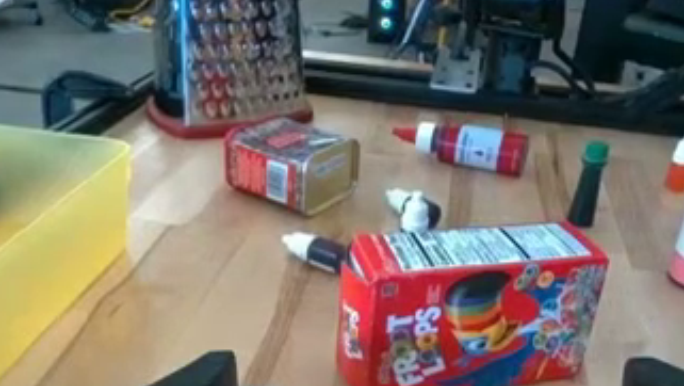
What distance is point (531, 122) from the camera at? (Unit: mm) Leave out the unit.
592
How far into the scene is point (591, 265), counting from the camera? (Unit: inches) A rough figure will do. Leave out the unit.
12
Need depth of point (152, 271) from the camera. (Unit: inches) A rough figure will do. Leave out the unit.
15
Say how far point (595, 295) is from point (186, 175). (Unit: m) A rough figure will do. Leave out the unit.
0.27
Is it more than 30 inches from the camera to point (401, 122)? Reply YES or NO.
NO
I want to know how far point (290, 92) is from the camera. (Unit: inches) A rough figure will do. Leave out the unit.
24
